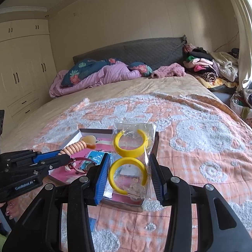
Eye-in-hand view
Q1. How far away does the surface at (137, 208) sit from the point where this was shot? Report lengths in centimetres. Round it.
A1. Looks like 17 centimetres.

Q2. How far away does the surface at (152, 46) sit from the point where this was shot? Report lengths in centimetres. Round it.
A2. Looks like 161 centimetres.

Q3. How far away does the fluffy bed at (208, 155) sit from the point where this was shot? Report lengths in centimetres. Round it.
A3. Looks like 26 centimetres.

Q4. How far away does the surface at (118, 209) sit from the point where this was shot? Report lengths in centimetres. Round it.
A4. Looks like 20 centimetres.

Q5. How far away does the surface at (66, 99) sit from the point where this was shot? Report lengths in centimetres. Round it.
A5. Looks like 121 centimetres.

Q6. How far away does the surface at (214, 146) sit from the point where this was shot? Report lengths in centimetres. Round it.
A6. Looks like 28 centimetres.

